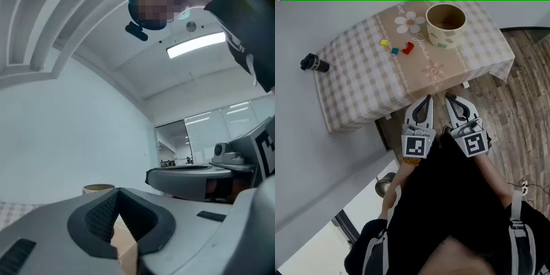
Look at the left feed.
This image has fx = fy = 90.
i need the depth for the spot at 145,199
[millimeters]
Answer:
75 millimeters.
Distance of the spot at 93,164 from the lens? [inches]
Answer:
30.8 inches.
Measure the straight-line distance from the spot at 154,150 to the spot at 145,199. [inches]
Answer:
95.4 inches.
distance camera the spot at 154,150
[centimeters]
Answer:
243.7 centimeters.
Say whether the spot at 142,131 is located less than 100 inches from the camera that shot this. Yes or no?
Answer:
Yes.
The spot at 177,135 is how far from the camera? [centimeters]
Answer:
274.8 centimeters.
